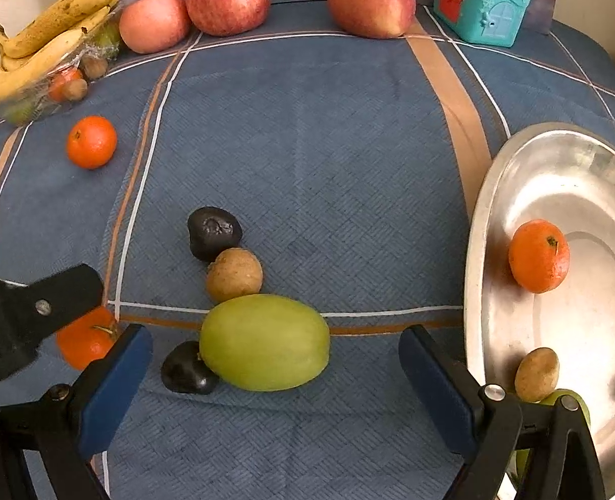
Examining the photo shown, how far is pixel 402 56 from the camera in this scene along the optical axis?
192 mm

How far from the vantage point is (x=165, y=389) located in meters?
0.126

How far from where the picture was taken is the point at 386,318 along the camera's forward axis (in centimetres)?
13.4

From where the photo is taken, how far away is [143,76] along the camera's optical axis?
0.691ft

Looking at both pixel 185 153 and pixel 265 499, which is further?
pixel 185 153

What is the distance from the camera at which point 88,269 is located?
98 millimetres

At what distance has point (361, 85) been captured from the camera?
18.0cm

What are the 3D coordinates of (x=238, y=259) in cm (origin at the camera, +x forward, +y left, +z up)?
(12.7, 2.9, -0.4)

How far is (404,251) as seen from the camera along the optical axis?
14.3 cm

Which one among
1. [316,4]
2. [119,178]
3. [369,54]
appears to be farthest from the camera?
[316,4]

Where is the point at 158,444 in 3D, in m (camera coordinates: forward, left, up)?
(0.116, 0.069, -0.096)

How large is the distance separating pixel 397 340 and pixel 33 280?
0.228m

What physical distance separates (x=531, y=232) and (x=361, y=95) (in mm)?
128

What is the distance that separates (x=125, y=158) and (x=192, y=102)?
2.42 inches

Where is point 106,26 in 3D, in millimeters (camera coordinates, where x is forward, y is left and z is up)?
(195, 189, 220)

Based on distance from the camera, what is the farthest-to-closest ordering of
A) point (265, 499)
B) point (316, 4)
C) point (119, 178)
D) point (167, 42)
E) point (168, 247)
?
point (316, 4) > point (167, 42) > point (119, 178) > point (168, 247) > point (265, 499)

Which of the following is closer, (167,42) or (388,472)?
(388,472)

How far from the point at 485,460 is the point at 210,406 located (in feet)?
0.379

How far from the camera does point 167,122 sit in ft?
0.606

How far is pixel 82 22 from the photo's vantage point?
178 millimetres

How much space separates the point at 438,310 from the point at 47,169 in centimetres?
29.7

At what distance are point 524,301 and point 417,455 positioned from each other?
91 mm

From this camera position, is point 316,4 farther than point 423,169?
Yes
